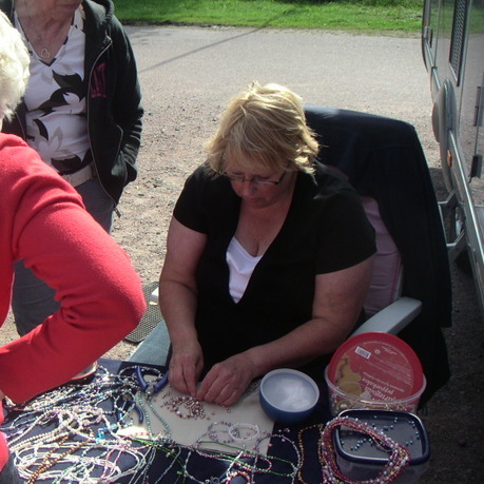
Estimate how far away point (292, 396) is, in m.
1.544
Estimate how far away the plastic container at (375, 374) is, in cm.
155.9
